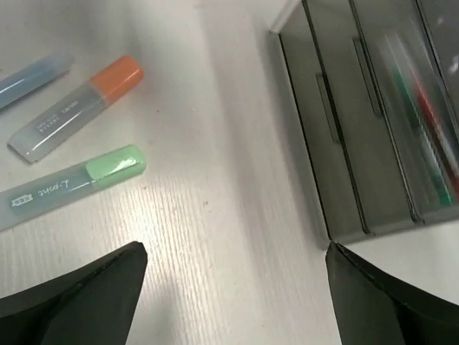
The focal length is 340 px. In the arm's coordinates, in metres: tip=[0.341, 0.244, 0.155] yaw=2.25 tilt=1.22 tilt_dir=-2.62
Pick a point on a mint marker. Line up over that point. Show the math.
Mint marker: pixel (3, 210)
Where the gripper would land: (169, 281)
Error right in the picture ≈ -0.117 m
Error up in the picture ≈ 0.039 m
Picture right, in the arm's axes = (cos(yaw), sin(yaw)) = (cos(2.25), sin(2.25)) = (-0.628, 0.778)
Picture up, in the arm's axes = (-sin(yaw), cos(yaw)) = (-0.778, -0.628)
Move = error right * picture right + error up * picture up = -0.117 * (-0.628, 0.778) + 0.039 * (-0.778, -0.628) = (0.043, -0.116) m
Target = tip + move = (0.341, 0.244) + (0.043, -0.116) = (0.384, 0.128) m
Distance to move = sqrt(0.043^2 + (-0.116)^2) = 0.124 m
Lined up already (within 0.02 m)? 0.124 >= 0.02, so no
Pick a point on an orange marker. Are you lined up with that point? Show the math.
Orange marker: pixel (57, 123)
Where the gripper would land: (169, 281)
Error right in the picture ≈ -0.095 m
Error up in the picture ≈ 0.108 m
Picture right, in the arm's axes = (cos(yaw), sin(yaw)) = (cos(2.25), sin(2.25)) = (-0.628, 0.778)
Picture up, in the arm's axes = (-sin(yaw), cos(yaw)) = (-0.778, -0.628)
Move = error right * picture right + error up * picture up = -0.095 * (-0.628, 0.778) + 0.108 * (-0.778, -0.628) = (-0.024, -0.142) m
Target = tip + move = (0.341, 0.244) + (-0.024, -0.142) = (0.317, 0.102) m
Distance to move = sqrt((-0.024)^2 + (-0.142)^2) = 0.144 m
Lined up (within 0.02 m)? 0.144 >= 0.02, so no
